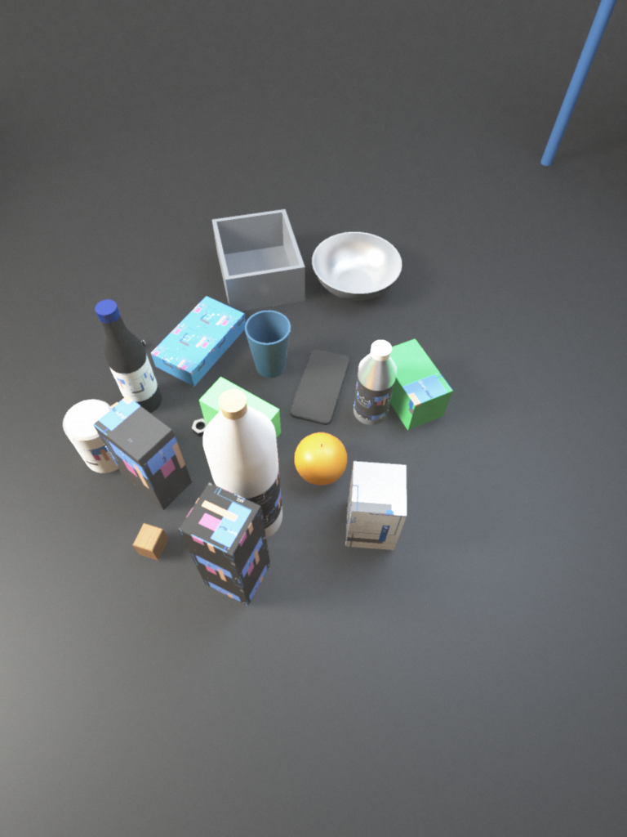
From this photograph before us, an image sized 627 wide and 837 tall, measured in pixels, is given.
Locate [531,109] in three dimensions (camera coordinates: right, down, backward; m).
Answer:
(0.599, -0.847, -1.536)

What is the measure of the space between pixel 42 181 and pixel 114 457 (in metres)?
0.871

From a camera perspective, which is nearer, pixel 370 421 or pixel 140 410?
pixel 140 410

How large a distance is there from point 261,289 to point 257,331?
127 mm

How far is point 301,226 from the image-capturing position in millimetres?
1253

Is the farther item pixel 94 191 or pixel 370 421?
pixel 94 191

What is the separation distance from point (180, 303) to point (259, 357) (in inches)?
10.30

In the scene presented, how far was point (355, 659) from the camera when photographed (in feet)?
2.495

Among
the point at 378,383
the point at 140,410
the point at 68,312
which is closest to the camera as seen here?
the point at 140,410

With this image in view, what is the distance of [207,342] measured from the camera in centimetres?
101.3

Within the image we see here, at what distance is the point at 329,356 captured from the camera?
3.407 feet

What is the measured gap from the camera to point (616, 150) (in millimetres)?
1431

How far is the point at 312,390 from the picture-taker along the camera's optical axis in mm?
996

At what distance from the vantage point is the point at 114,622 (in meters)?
0.783

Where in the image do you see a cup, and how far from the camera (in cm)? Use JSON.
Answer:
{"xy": [268, 333], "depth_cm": 100.3}

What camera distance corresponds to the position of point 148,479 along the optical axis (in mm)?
787

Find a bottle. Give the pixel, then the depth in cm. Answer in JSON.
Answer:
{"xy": [375, 384], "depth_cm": 87.0}

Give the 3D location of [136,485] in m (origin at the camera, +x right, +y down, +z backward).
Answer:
(-0.278, 0.106, -0.881)

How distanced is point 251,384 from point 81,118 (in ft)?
3.306
